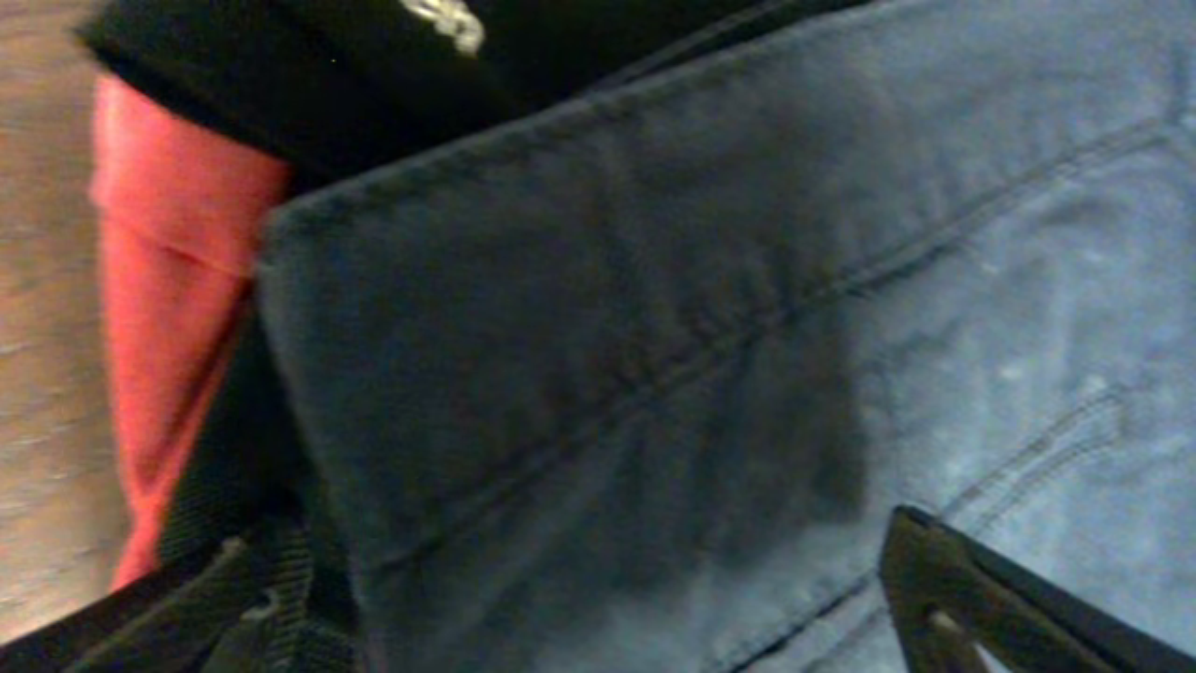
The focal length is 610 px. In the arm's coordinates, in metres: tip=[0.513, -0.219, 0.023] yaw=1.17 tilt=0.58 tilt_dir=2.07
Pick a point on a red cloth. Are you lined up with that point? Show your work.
Red cloth: pixel (189, 187)
Spot straight below the gripper: (591, 556)
Offset right in the picture ~ -0.057 m
Offset up in the picture ~ 0.054 m
Picture right, in the arm's axes = (cos(yaw), sin(yaw)) = (cos(1.17), sin(1.17)) = (0.390, 0.921)
Picture up, in the arm's axes = (-sin(yaw), cos(yaw)) = (-0.921, 0.390)
Move = offset right * picture right + offset up * picture up = -0.057 * (0.390, 0.921) + 0.054 * (-0.921, 0.390) = (-0.072, -0.031) m
Goal = tip + move = (0.513, -0.219) + (-0.072, -0.031) = (0.441, -0.250) m
Length of the move = sqrt((-0.072)**2 + (-0.031)**2) = 0.078 m
Lined up (within 0.02 m)? 0.078 >= 0.02, so no
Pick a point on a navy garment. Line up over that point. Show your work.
Navy garment: pixel (774, 298)
Spot straight below the gripper: (591, 556)
Offset right in the picture ~ 0.031 m
Offset up in the picture ~ 0.041 m
Picture right, in the arm's axes = (cos(yaw), sin(yaw)) = (cos(1.17), sin(1.17)) = (0.390, 0.921)
Picture up, in the arm's axes = (-sin(yaw), cos(yaw)) = (-0.921, 0.390)
Move = offset right * picture right + offset up * picture up = 0.031 * (0.390, 0.921) + 0.041 * (-0.921, 0.390) = (-0.026, 0.045) m
Goal = tip + move = (0.513, -0.219) + (-0.026, 0.045) = (0.487, -0.174) m
Length of the move = sqrt((-0.026)**2 + 0.045**2) = 0.052 m
Lined up before the move (within 0.02 m)? 0.052 >= 0.02, so no
